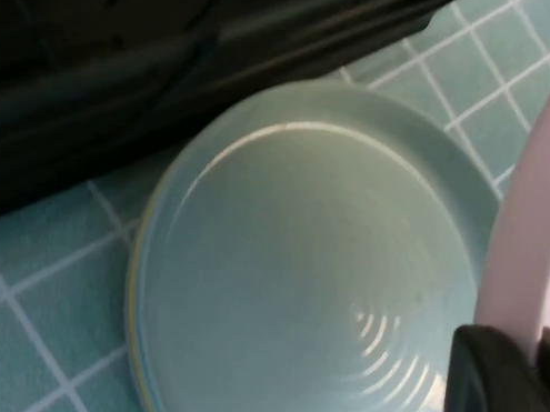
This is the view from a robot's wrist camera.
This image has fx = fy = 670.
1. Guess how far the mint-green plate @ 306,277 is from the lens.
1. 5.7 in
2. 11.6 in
2
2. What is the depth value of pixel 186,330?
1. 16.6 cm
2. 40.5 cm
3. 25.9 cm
3
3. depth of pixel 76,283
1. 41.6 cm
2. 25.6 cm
2
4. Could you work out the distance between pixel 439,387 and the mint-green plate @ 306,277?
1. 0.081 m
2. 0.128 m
1
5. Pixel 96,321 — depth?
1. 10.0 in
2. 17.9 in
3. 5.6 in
1
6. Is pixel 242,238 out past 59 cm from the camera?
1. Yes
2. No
2
